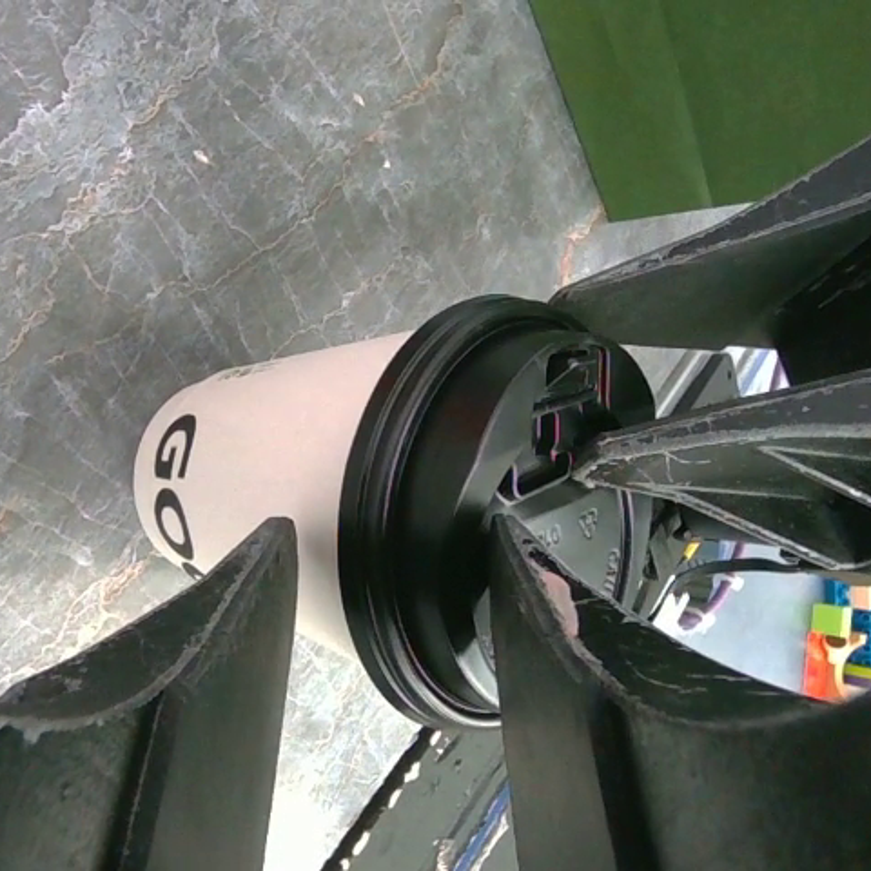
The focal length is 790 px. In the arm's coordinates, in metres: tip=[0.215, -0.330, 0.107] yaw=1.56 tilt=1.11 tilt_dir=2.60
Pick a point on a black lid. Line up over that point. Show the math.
Black lid: pixel (507, 385)
Going straight down, the gripper lands at: (182, 511)
Error right in the image ≈ 0.008 m
Error up in the image ≈ 0.028 m
Image right, in the arm's axes = (cos(yaw), sin(yaw)) = (cos(1.56), sin(1.56)) = (0.011, 1.000)
Image up, in the arm's axes = (-sin(yaw), cos(yaw)) = (-1.000, 0.011)
Move = error right · image right + error up · image up = 0.008 · (0.011, 1.000) + 0.028 · (-1.000, 0.011) = (-0.028, 0.008) m
Target = tip + move = (0.215, -0.330) + (-0.028, 0.008) = (0.187, -0.322) m
Distance to move = √((-0.028)² + 0.008²) = 0.029 m
Lined up before moving (within 0.02 m)? 0.029 ≥ 0.02, so no
